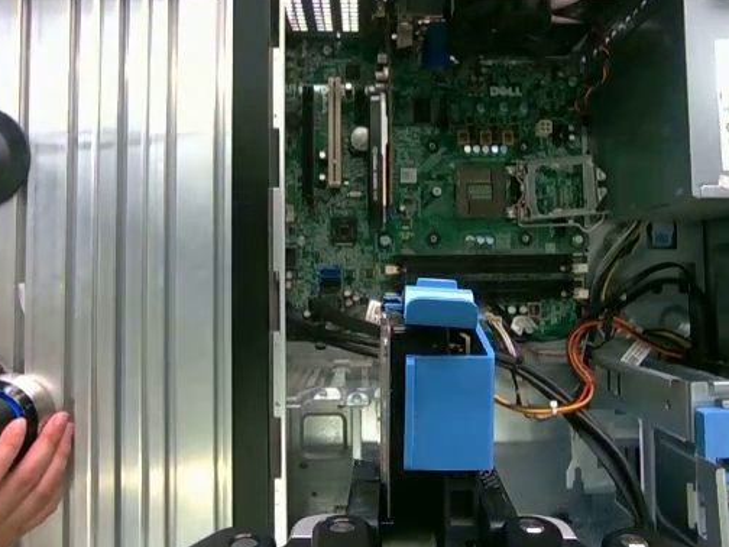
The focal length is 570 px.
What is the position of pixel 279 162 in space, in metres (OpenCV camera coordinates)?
(-0.045, -0.059, 0.308)

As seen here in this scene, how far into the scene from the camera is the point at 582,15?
0.351 m

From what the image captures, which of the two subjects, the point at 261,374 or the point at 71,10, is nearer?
the point at 261,374

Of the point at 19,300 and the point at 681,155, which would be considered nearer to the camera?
the point at 681,155

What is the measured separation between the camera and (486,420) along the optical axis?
12.3 cm

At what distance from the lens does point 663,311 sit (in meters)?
0.465

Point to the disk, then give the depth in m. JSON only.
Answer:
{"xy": [447, 394], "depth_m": 0.123}

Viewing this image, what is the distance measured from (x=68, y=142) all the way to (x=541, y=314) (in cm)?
40.9

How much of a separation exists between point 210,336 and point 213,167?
137 millimetres

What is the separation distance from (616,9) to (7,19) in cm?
48.0

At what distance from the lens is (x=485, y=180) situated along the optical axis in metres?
0.455

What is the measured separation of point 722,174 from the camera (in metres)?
0.316

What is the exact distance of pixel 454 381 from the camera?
0.405 ft

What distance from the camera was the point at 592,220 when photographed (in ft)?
1.514

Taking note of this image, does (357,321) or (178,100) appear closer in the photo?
(357,321)

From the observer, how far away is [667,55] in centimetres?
33.8

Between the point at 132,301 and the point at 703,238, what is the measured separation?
47.6cm

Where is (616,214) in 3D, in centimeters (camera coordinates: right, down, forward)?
(18.8, -4.4, 41.4)
